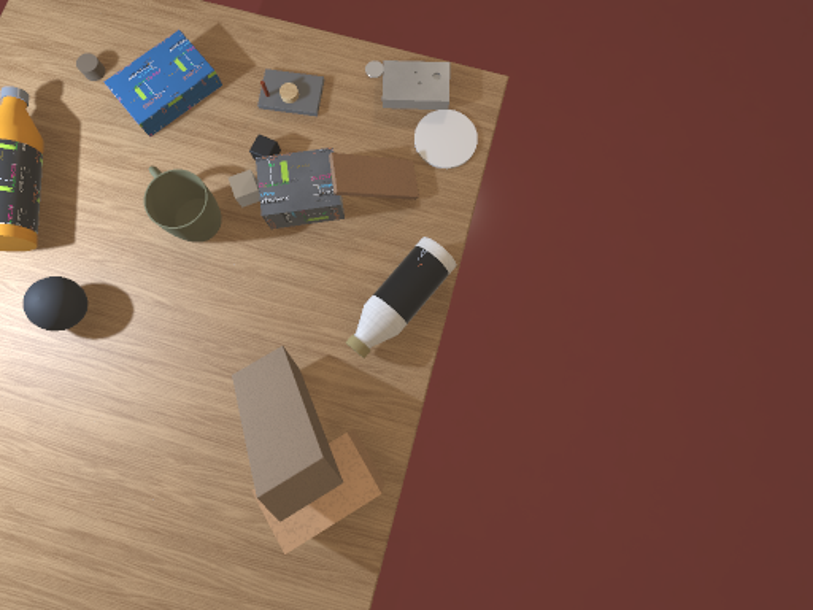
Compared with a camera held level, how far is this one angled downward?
79 degrees

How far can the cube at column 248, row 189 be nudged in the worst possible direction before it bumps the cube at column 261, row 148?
2.3 cm

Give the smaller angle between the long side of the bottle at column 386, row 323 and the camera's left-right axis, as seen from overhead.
50 degrees

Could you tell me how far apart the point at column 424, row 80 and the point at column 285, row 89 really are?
19.0 cm

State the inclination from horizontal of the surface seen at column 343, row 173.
26 degrees

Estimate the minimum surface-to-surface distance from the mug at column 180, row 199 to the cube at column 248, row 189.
2.3 cm

